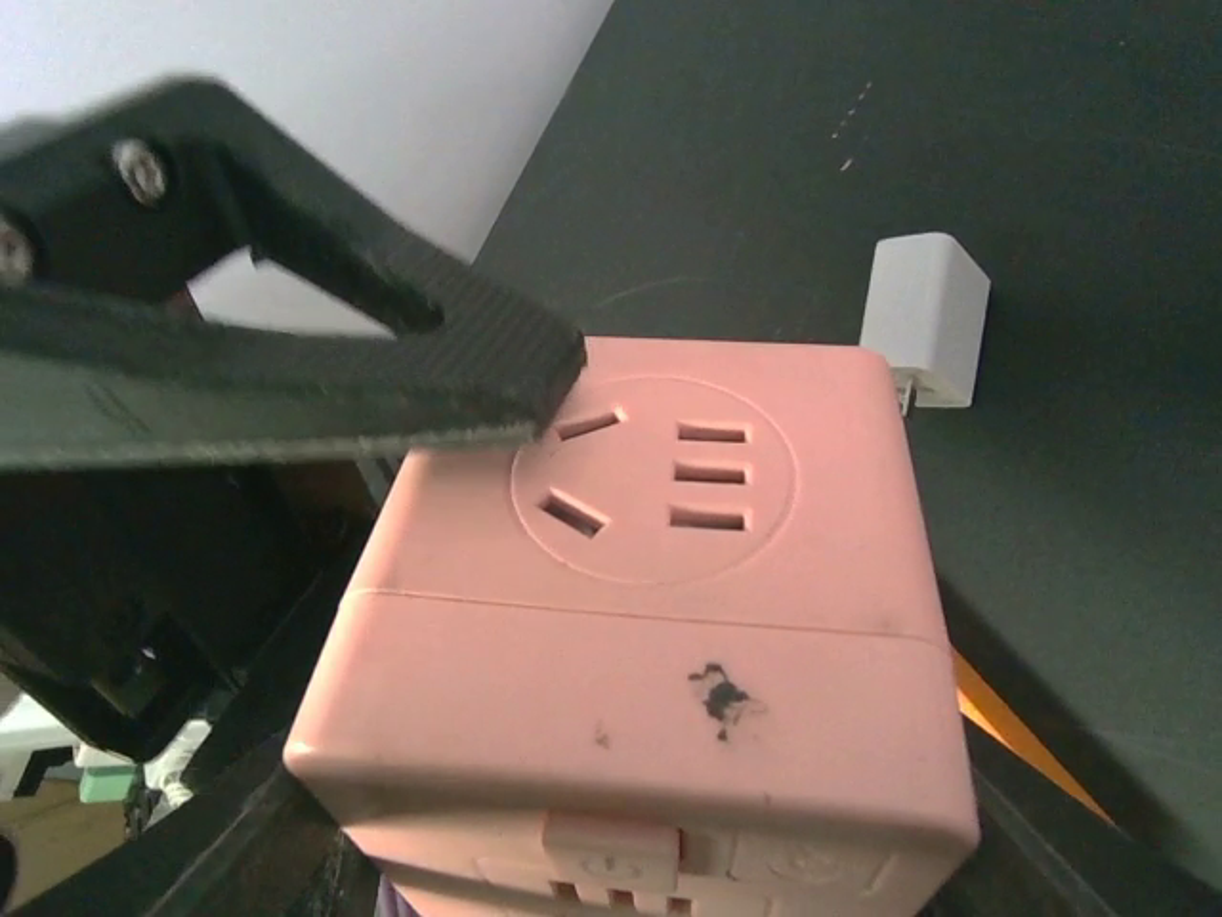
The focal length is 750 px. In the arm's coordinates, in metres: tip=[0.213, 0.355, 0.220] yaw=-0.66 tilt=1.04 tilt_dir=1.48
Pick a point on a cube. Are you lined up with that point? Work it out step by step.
Cube: pixel (650, 631)
Spot straight below the gripper: (625, 721)
Gap right in the image ≈ 0.017 m
Gap up in the image ≈ 0.008 m
Image right, in the arm's axes = (cos(yaw), sin(yaw)) = (cos(-0.66), sin(-0.66)) = (0.790, -0.613)
Image up, in the arm's axes = (-sin(yaw), cos(yaw)) = (0.613, 0.790)
Move = gap right · image right + gap up · image up = 0.017 · (0.790, -0.613) + 0.008 · (0.613, 0.790) = (0.018, -0.004) m
Goal = tip + move = (0.213, 0.355) + (0.018, -0.004) = (0.231, 0.351) m
Distance to move = √(0.018² + (-0.004)²) = 0.018 m
Lined up (within 0.02 m)? 0.018 < 0.02, so yes
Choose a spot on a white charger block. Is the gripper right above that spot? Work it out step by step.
White charger block: pixel (928, 319)
Spot straight below the gripper: (625, 721)
Gap right in the image ≈ -0.006 m (as if seen from straight overhead; perspective puts the point's pixel right of the landing spot)
Gap up in the image ≈ 0.135 m
Image right, in the arm's axes = (cos(yaw), sin(yaw)) = (cos(-0.66), sin(-0.66)) = (0.790, -0.613)
Image up, in the arm's axes = (-sin(yaw), cos(yaw)) = (0.613, 0.790)
Move = gap right · image right + gap up · image up = -0.006 · (0.790, -0.613) + 0.135 · (0.613, 0.790) = (0.078, 0.110) m
Goal = tip + move = (0.213, 0.355) + (0.078, 0.110) = (0.291, 0.465) m
Distance to move = √(0.078² + 0.110²) = 0.135 m
Lined up (within 0.02 m)? 0.135 ≥ 0.02, so no
